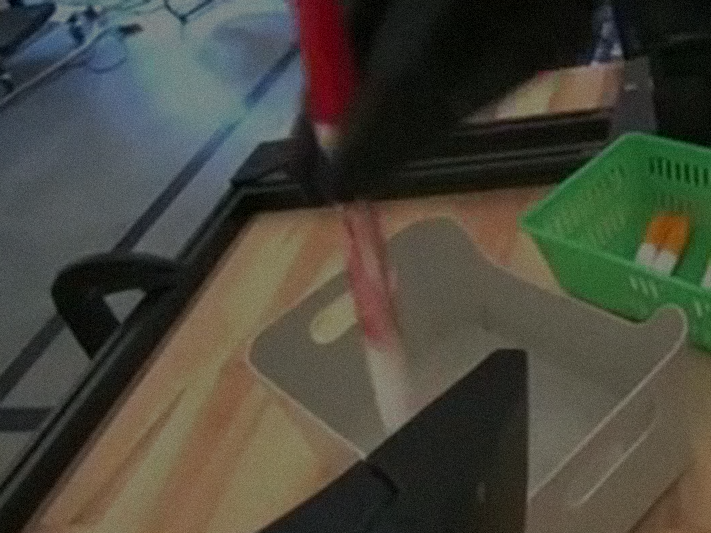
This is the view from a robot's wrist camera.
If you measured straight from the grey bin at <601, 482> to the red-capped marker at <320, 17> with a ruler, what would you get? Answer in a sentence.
The 3D distance between the grey bin at <601, 482> and the red-capped marker at <320, 17> comes to 0.22 meters.
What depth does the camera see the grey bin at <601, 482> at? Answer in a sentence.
The estimated depth of the grey bin at <601, 482> from the camera is 0.35 meters.
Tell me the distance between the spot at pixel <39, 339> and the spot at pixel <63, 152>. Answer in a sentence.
The spot at pixel <39, 339> and the spot at pixel <63, 152> are 1.24 meters apart.
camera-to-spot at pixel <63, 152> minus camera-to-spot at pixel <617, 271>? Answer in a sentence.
In this image, the spot at pixel <63, 152> is behind the spot at pixel <617, 271> by roughly 3.08 meters.
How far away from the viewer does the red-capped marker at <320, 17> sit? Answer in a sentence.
From the lens, the red-capped marker at <320, 17> is about 0.21 meters away.
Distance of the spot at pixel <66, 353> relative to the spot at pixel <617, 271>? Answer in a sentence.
The spot at pixel <617, 271> and the spot at pixel <66, 353> sit about 2.11 meters from each other.
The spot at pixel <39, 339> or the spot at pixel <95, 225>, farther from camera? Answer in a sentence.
Of the spot at pixel <39, 339> and the spot at pixel <95, 225>, the more distant from the viewpoint is the spot at pixel <95, 225>.
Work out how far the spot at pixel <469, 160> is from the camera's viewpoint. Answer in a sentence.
The camera is separated from the spot at pixel <469, 160> by 0.68 meters.
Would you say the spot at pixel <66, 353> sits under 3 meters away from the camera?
yep
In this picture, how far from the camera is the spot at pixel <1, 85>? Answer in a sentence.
The distance from the camera to the spot at pixel <1, 85> is 4.29 meters.
